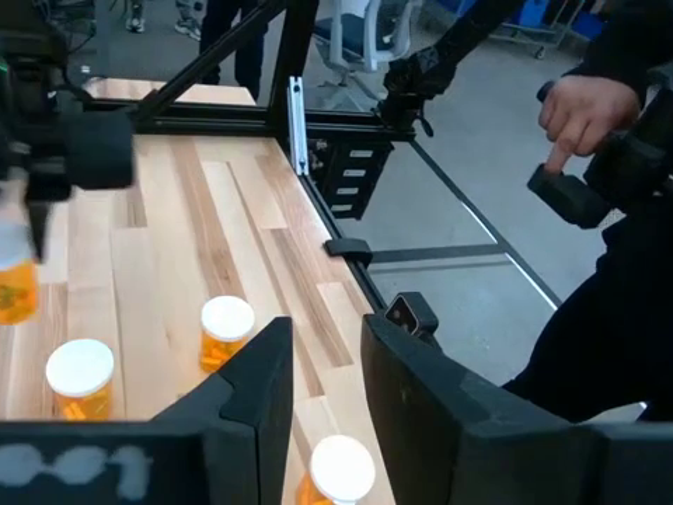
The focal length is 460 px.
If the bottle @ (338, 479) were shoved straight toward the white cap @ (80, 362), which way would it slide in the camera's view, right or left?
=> Left.
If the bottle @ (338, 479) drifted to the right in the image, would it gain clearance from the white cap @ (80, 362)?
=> Yes.
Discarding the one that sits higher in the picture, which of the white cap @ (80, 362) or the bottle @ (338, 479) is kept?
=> The bottle.
